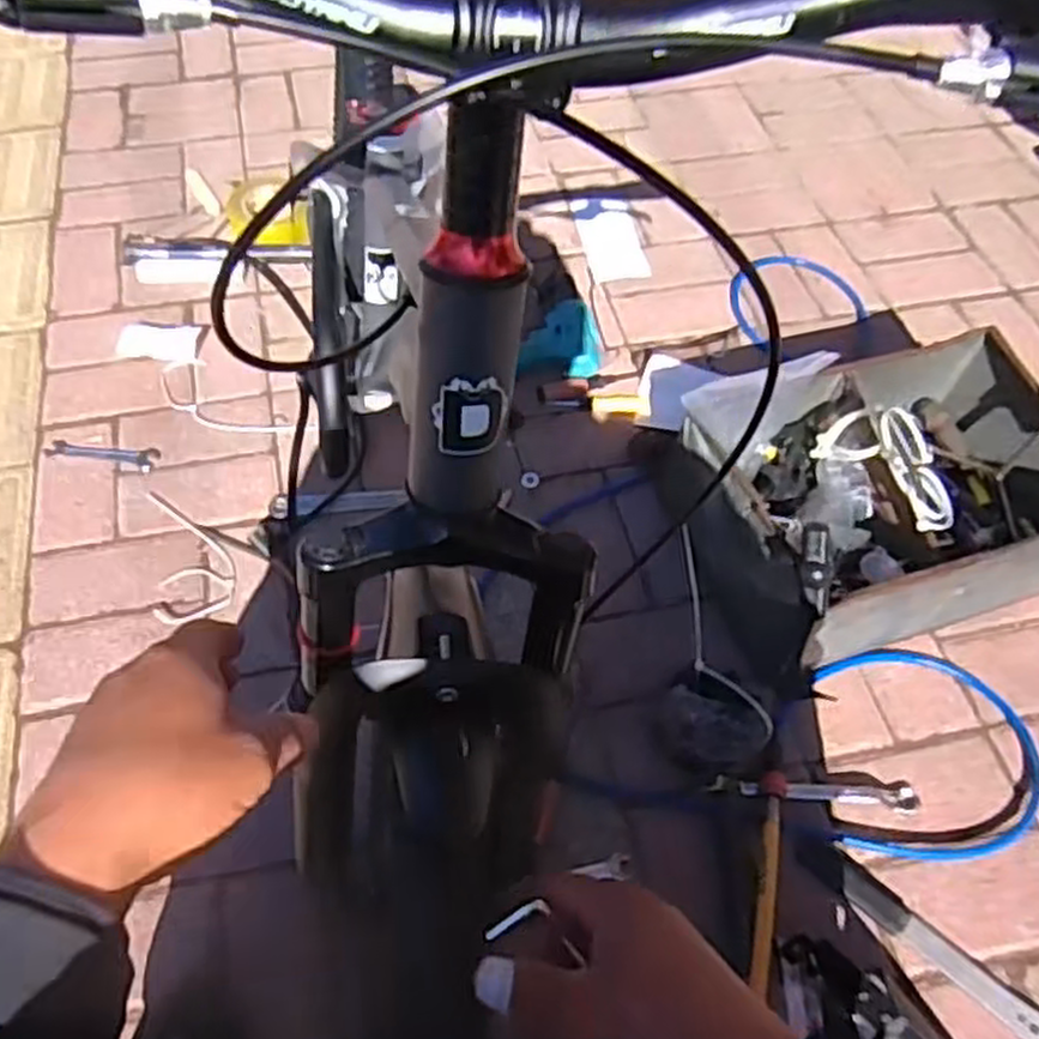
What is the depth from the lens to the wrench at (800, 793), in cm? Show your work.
Edge pixels: (706, 786), (919, 797)
Real size across the view ≈ 21.5 cm
Apparent size = √((919 - 706)² + (797 - 786)²) = 213 px
Focal length ≈ 910 px
Depth = focal length · real size / apparent size = 910 · 21.5 / 213 = 91.9 cm
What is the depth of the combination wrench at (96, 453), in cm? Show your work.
Edge pixels: (43, 451), (157, 461)
Real size across the view ≈ 14.5 cm
Apparent size = √((157 - 43)² + (461 - 451)²) = 114 px
Depth = focal length · real size / apparent size = 910 · 14.5 / 114 = 115.7 cm
